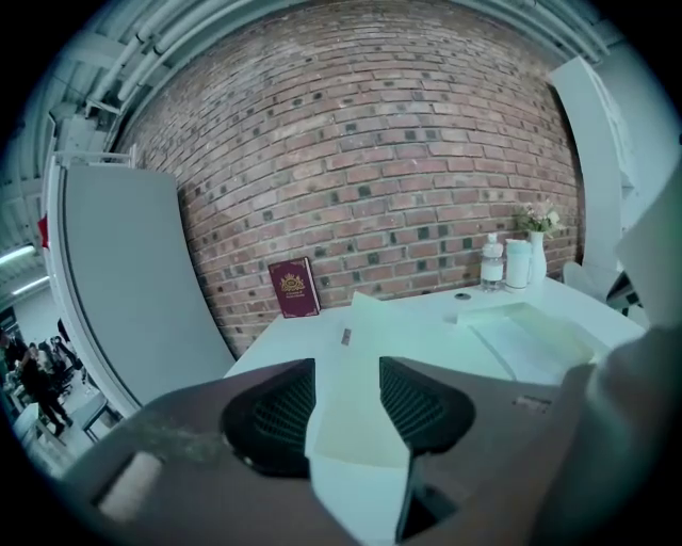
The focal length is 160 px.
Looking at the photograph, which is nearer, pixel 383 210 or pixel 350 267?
pixel 383 210

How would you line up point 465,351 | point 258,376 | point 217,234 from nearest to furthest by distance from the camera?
point 258,376
point 465,351
point 217,234

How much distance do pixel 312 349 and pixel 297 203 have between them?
0.477 m

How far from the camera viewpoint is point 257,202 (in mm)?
529

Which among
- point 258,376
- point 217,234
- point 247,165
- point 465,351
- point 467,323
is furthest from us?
point 217,234

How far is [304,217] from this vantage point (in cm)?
53.7

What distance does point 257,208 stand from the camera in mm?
536

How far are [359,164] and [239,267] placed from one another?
62.0 cm

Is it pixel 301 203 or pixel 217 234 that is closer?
pixel 301 203

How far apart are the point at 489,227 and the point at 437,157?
0.331 meters

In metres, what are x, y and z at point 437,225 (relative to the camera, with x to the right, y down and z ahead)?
(0.322, -0.182, 0.507)

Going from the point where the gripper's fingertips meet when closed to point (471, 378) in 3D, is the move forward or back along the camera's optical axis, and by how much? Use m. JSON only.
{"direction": "back", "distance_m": 0.059}

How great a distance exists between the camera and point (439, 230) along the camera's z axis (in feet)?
1.679

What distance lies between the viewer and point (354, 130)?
0.429 meters

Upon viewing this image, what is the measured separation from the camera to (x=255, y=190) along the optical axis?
0.515 m

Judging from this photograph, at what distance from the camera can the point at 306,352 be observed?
40.6 centimetres

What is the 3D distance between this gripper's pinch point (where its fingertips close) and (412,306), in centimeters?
46.3

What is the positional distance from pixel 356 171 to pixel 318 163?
0.439 ft

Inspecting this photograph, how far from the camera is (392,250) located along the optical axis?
0.548 meters

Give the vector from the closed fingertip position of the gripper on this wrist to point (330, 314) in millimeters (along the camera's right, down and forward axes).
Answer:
(-63, 84, 474)

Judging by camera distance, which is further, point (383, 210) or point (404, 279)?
point (404, 279)

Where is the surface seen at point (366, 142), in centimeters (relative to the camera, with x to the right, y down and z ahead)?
(6.7, -45.0, 44.1)

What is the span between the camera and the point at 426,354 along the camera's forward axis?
1.013ft

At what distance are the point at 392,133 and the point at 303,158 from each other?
317 millimetres

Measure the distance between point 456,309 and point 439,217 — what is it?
318 mm

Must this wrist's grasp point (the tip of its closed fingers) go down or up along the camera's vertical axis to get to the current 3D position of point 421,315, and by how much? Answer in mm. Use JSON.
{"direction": "down", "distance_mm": 63}

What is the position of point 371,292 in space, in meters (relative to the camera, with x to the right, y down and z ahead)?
(0.097, 0.060, 0.602)
